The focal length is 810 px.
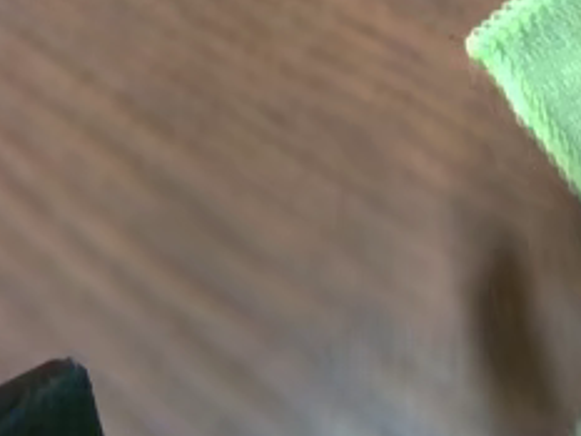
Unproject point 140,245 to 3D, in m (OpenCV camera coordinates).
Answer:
(-0.031, 0.005, 0.190)

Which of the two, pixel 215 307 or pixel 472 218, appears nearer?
pixel 472 218

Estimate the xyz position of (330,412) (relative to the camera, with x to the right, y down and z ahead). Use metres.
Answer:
(0.008, 0.037, 0.161)

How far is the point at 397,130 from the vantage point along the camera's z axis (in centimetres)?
16.5

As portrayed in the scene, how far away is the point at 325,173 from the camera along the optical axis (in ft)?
0.563

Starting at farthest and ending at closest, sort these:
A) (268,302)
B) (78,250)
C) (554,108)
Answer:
(78,250)
(268,302)
(554,108)

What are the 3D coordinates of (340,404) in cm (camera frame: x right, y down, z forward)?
(1.0, 3.5, 16.0)

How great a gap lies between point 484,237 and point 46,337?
10.2 centimetres

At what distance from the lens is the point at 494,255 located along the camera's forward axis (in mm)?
150

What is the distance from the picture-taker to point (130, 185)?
195mm

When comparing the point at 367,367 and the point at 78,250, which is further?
the point at 78,250

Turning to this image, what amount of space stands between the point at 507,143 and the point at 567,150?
12mm

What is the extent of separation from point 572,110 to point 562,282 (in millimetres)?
33

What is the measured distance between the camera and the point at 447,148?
159 mm

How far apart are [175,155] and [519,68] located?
0.262ft

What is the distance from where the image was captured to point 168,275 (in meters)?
0.185

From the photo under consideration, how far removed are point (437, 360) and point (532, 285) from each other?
0.023 meters

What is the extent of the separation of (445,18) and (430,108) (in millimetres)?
20

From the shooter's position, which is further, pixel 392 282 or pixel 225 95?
pixel 225 95

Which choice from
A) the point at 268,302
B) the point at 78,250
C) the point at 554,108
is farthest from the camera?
the point at 78,250

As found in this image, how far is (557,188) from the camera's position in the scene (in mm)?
147

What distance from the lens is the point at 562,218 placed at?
0.145 metres

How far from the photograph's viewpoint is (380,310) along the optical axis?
0.160 meters
